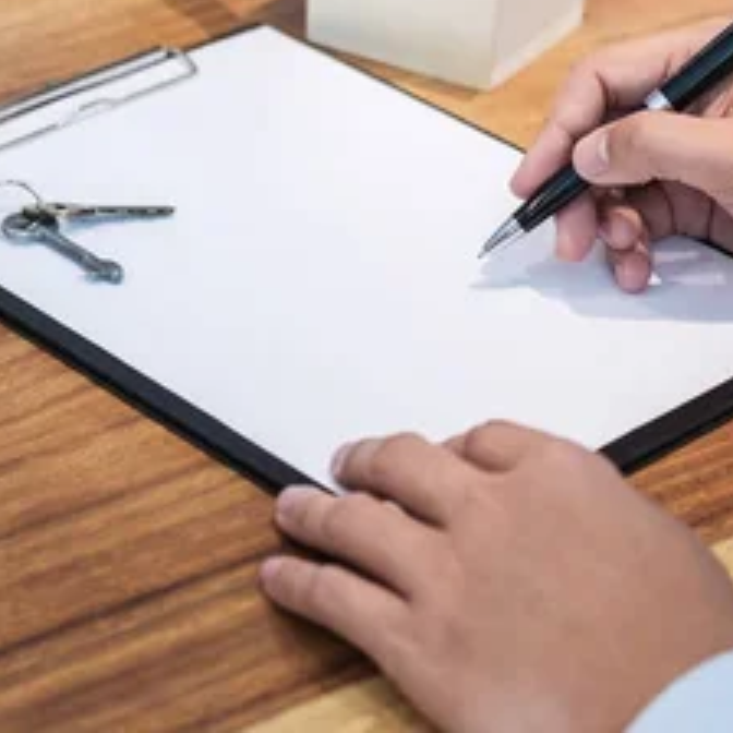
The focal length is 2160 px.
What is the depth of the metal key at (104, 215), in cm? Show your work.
Endpoints: (13, 214), (174, 214)
Physical size ≈ 7.5 cm
Size in the image = 174 - 13 = 161 px
Depth = focal length × physical size / size in the image = 2160 × 7.5 / 161 = 100.6 cm
